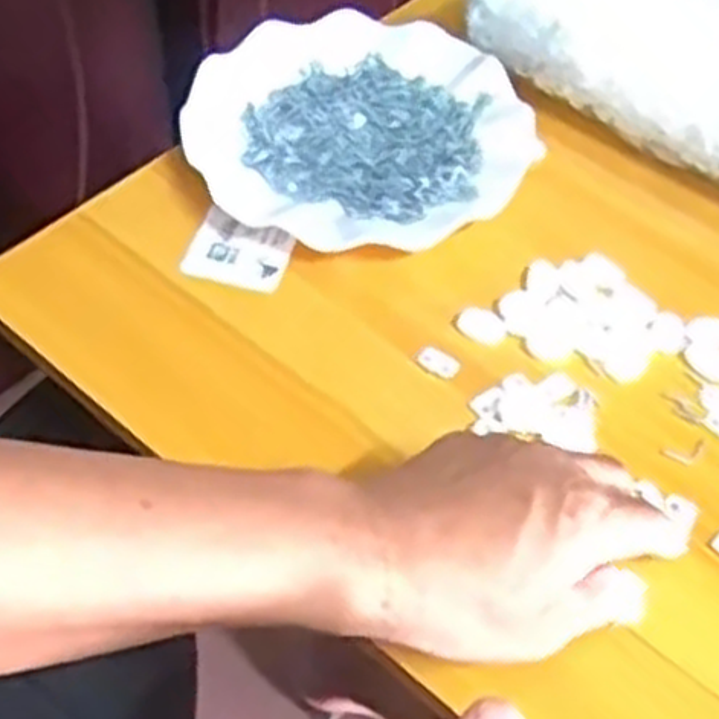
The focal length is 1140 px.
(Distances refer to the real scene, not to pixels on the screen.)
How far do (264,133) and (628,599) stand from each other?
31.7 centimetres

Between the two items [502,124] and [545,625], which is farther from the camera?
[502,124]

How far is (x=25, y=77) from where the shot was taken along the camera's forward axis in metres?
0.84

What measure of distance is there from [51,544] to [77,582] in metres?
0.01

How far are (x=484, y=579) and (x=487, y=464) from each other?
0.146 feet

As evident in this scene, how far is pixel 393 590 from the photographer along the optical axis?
38.4 cm

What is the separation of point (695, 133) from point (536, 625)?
321 mm

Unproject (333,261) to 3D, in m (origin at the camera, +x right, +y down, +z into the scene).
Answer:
(-0.013, -0.050, 0.576)

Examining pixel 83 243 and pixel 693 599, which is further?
pixel 83 243

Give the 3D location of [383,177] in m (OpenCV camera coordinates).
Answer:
(0.013, -0.096, 0.600)

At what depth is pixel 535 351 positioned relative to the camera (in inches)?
21.52

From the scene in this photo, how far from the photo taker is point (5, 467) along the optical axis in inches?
13.05

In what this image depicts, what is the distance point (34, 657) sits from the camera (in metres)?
0.35

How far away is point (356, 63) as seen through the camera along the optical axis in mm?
654

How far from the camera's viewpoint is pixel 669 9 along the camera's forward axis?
725 millimetres

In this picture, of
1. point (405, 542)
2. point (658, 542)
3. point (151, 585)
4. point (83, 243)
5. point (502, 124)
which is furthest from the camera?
point (502, 124)

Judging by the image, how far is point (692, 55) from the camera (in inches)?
28.07

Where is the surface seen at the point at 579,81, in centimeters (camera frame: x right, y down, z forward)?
(12.2, -15.4, 63.1)

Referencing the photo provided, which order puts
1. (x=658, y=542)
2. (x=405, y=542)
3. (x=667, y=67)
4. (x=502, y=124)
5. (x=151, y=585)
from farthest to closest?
1. (x=667, y=67)
2. (x=502, y=124)
3. (x=658, y=542)
4. (x=405, y=542)
5. (x=151, y=585)

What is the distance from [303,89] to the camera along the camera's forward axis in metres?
0.64

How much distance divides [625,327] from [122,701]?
305 mm

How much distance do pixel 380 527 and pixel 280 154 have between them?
27.6 cm
